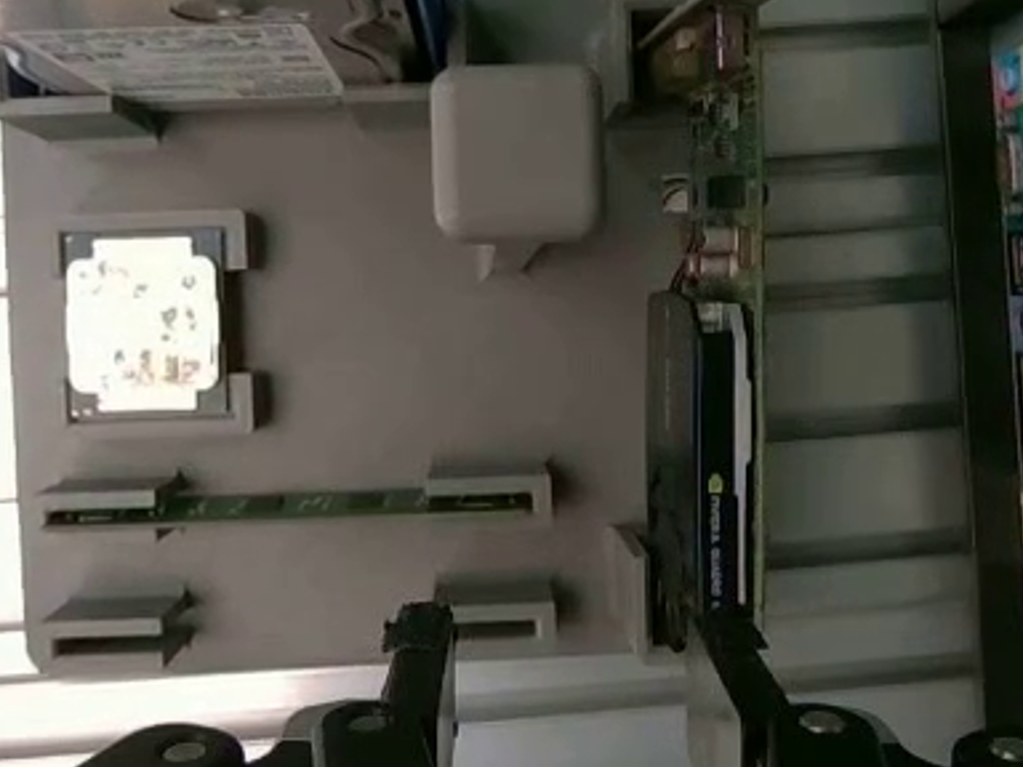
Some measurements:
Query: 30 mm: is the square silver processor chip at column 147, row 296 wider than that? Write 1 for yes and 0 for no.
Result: 1
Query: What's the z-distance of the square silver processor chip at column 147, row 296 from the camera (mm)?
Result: Approx. 301 mm
